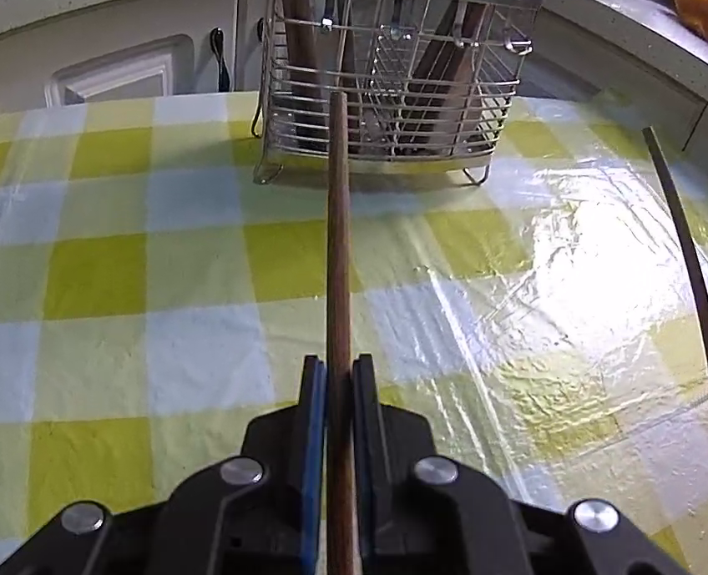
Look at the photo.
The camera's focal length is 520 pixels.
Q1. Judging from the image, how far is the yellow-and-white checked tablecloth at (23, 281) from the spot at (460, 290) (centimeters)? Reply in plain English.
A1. roughly 24.5 cm

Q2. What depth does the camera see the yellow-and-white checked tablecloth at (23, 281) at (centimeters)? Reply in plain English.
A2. That's 24.2 cm.

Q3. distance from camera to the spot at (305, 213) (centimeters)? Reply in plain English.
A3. Around 31.1 cm.

